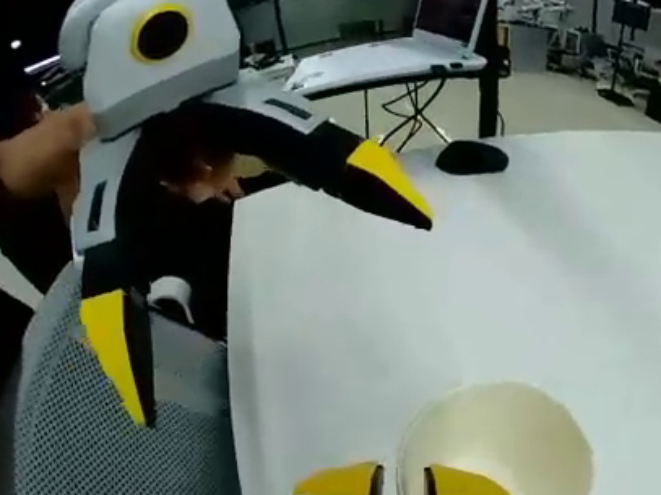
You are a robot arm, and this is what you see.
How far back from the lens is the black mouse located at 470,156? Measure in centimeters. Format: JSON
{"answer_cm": 44.7}
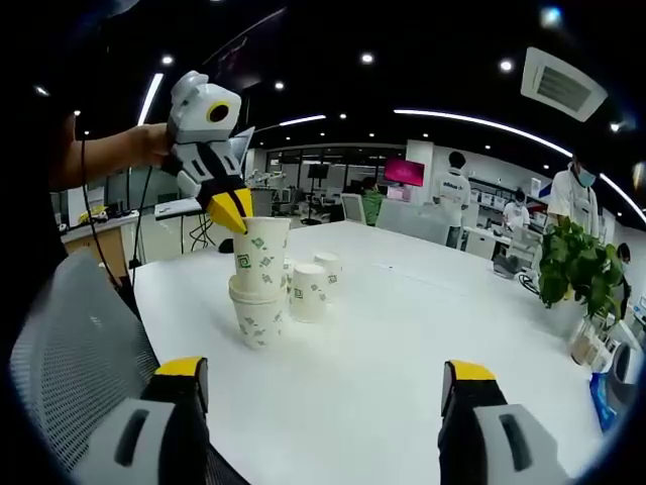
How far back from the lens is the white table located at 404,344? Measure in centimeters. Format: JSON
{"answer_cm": 30.6}
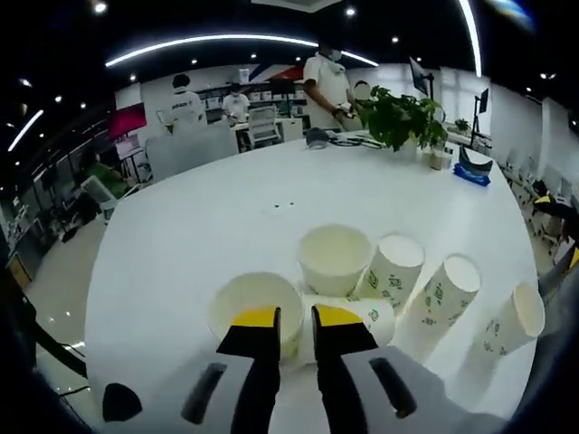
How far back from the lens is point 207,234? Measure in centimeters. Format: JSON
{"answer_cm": 35.2}
